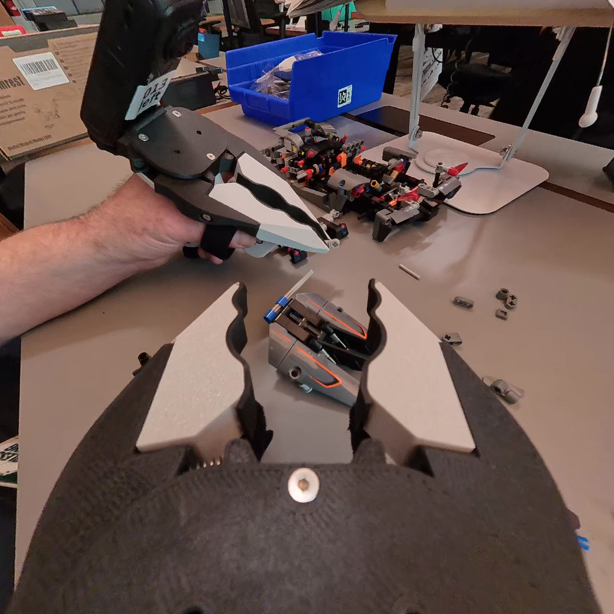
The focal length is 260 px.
Measured from the camera, the farther of the surface at (x=5, y=257) and the surface at (x=586, y=502) is the surface at (x=5, y=257).
By my estimate, the surface at (x=580, y=279) is 9.3 in from the camera.
The scene depth at the surface at (x=505, y=293) is 8.9 in.
Checking the surface at (x=522, y=37) against the surface at (x=153, y=381), the one with less depth is the surface at (x=153, y=381).
Measured from the camera, the surface at (x=189, y=515) is 1.8 in away.
The 3D distance between the surface at (x=586, y=502) and the surface at (x=522, y=37) comes to 84.3 in.
